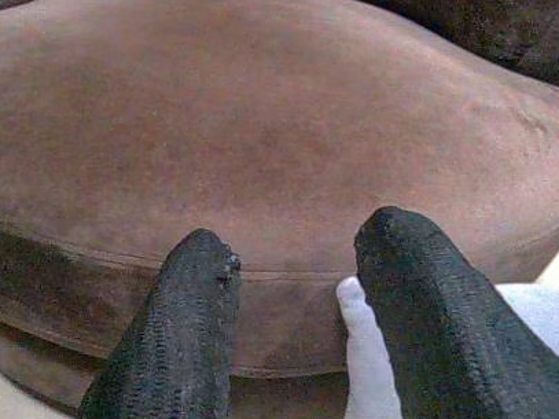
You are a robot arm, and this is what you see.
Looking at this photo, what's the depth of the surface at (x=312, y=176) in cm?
43.0 cm
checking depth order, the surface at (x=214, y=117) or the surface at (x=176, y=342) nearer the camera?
The surface at (x=176, y=342)
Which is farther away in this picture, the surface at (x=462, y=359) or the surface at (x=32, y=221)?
The surface at (x=32, y=221)
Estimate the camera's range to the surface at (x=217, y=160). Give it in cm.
42.7 cm
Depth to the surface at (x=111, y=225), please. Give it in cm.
40.2 cm
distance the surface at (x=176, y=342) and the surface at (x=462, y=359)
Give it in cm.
3.3 cm
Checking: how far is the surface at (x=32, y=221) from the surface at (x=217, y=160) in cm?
14.3 cm
